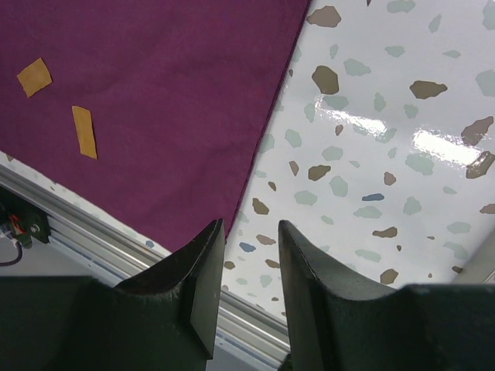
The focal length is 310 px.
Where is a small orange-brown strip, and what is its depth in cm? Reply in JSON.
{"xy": [81, 115], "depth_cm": 31.7}
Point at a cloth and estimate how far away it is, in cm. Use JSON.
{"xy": [178, 79], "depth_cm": 24.7}
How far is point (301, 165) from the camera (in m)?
0.245
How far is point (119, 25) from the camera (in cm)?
24.5
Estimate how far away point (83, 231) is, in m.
0.448
